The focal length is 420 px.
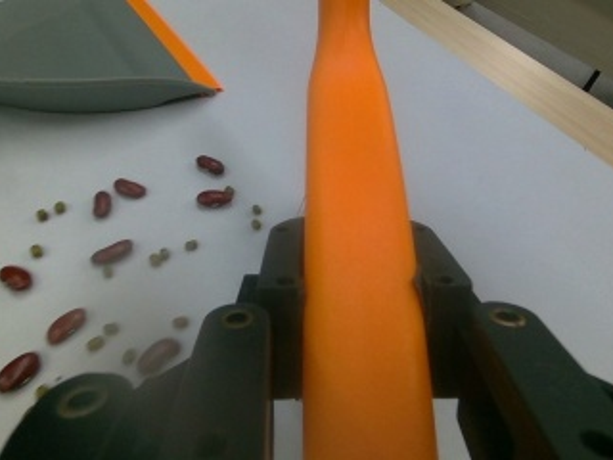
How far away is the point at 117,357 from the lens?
0.151 meters

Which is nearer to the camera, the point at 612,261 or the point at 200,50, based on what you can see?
the point at 612,261

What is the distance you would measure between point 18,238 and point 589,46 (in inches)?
55.51

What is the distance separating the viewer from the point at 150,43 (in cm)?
26.6

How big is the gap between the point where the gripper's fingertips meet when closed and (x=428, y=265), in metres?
0.032

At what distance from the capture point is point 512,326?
0.067 meters

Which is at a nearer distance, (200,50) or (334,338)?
(334,338)

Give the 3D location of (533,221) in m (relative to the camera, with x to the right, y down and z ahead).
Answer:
(0.117, -0.004, 0.212)

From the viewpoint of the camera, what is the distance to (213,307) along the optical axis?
0.546ft

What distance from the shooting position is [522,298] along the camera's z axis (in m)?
0.183

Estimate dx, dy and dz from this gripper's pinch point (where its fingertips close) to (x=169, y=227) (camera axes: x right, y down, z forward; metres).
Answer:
(-0.072, -0.010, 0.076)

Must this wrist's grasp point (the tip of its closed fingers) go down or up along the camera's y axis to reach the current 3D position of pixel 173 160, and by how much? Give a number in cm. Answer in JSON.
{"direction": "up", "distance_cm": 4.4}

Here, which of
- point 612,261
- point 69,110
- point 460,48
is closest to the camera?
point 612,261

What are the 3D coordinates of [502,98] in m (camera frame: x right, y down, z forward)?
(0.132, -0.088, 0.277)

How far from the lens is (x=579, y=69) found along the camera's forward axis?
1598 millimetres

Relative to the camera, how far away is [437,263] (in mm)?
85

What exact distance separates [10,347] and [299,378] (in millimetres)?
128

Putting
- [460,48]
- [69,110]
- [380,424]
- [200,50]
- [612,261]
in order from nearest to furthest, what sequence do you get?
[380,424]
[612,261]
[69,110]
[200,50]
[460,48]

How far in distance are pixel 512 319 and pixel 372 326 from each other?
2.4 cm

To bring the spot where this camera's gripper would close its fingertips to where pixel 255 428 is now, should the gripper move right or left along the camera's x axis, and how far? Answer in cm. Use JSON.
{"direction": "left", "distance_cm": 1.6}

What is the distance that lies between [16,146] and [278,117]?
5.35 inches

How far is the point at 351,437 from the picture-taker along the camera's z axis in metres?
0.067

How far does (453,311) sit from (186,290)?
120 millimetres

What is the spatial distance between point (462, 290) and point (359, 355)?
0.023 meters

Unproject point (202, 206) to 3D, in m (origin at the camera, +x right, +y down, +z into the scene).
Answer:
(-0.049, -0.011, 0.197)

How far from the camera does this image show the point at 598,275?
19.5cm

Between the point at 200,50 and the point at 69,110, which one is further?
the point at 200,50
